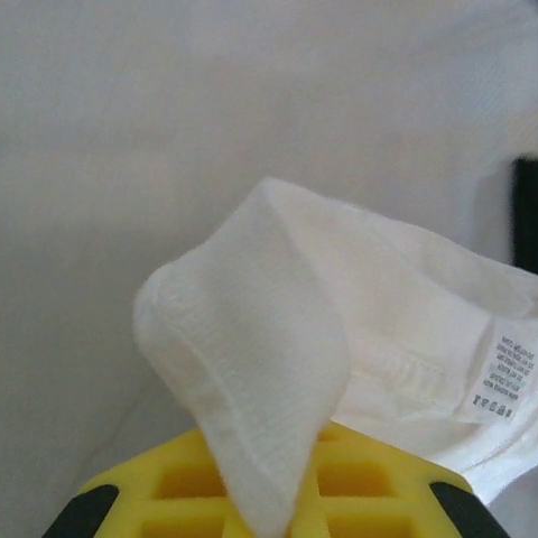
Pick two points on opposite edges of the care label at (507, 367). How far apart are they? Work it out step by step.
Real span ≈ 2.7 cm
Edges: (484, 421), (521, 335)
Span in pixels = √((521 − 484)² + (421 − 335)²) = 94 px
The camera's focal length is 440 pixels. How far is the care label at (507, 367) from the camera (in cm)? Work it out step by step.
Distance = focal length × real span ÷ span in pixels = 440 × 2.7 ÷ 94 = 12.6 cm
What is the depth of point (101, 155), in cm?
13.6
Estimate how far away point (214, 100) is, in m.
0.168
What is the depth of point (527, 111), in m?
0.490
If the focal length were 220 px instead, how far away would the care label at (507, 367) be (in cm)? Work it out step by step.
Distance = focal length × real span ÷ span in pixels = 220 × 2.7 ÷ 94 = 6.3 cm
